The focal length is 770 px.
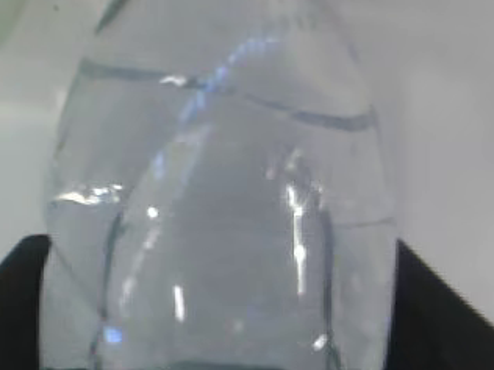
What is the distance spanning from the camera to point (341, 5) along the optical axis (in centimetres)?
21.9

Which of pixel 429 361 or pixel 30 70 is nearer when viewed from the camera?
pixel 429 361

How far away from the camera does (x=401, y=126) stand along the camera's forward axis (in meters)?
0.22

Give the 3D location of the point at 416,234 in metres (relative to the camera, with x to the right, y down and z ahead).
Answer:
(0.047, 0.014, 0.224)

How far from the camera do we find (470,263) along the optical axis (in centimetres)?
22.5

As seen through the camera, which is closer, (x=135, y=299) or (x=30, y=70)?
(x=135, y=299)

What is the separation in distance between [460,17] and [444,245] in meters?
0.07

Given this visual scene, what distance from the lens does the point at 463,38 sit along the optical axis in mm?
223

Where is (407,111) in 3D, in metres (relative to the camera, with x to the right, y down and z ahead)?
(0.046, -0.021, 0.222)

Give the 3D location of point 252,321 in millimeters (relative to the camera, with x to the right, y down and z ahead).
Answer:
(1, 16, 94)

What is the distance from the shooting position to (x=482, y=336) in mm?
93

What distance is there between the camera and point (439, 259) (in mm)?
225

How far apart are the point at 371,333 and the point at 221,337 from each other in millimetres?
28

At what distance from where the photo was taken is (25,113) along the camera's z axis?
0.21m

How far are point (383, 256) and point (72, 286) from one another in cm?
4.4

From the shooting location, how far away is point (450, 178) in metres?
0.22

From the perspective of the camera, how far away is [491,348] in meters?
0.09

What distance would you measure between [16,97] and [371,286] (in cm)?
13.6

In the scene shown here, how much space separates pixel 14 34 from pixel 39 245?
0.12 m
